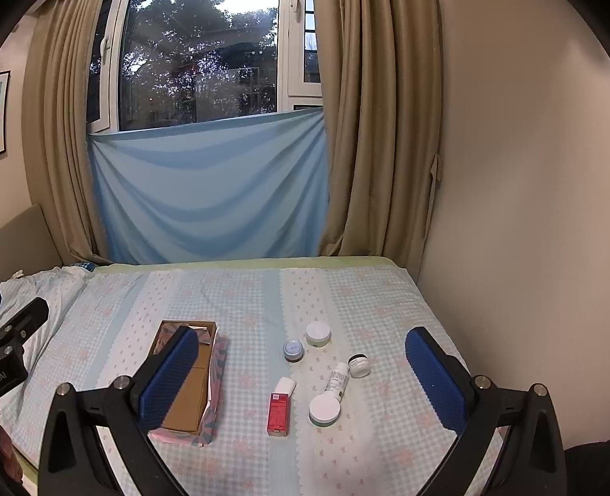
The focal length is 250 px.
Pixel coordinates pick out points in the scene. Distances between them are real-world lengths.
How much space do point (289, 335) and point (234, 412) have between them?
28.6 centimetres

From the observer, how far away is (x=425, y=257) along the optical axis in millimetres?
1039

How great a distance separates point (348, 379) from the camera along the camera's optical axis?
560mm

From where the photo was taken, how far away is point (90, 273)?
2.778 feet

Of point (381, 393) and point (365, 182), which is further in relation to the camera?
point (365, 182)

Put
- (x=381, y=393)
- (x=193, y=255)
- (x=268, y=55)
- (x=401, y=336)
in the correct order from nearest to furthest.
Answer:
(x=381, y=393), (x=401, y=336), (x=268, y=55), (x=193, y=255)

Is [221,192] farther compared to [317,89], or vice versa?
[221,192]

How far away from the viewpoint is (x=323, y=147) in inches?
41.53

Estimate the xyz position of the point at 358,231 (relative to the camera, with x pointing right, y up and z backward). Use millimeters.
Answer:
(225, 71, -1022)

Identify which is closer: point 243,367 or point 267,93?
point 243,367

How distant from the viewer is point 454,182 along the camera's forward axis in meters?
0.796

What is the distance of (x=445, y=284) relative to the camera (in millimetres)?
889

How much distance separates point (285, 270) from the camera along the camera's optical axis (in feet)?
3.134

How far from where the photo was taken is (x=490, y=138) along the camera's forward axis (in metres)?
0.561

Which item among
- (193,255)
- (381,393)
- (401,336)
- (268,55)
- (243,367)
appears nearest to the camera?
(381,393)

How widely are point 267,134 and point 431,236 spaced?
856 mm

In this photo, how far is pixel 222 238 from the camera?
1196 mm

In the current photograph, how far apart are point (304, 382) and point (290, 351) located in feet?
0.304

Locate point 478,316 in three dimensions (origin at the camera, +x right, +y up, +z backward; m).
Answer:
(0.614, -0.233, -0.682)

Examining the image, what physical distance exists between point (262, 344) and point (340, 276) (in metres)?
0.413

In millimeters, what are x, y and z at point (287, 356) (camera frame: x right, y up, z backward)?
(-46, -287, -602)

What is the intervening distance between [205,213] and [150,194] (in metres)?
0.320

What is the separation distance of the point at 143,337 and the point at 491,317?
44.80 inches
